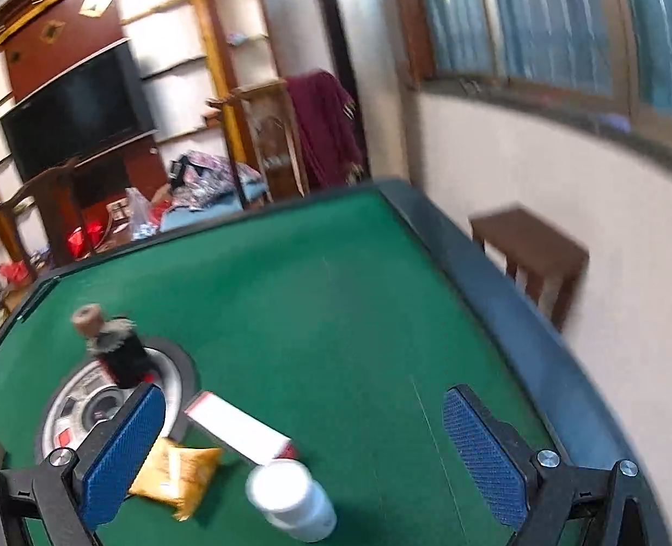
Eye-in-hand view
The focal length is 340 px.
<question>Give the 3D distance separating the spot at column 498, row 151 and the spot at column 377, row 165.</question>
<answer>Just about 0.86 m.</answer>
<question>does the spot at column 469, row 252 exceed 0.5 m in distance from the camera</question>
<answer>no</answer>
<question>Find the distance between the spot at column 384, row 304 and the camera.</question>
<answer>Roughly 0.36 m.</answer>
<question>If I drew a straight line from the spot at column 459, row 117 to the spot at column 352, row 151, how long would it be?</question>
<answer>Best guess: 0.67 m.</answer>
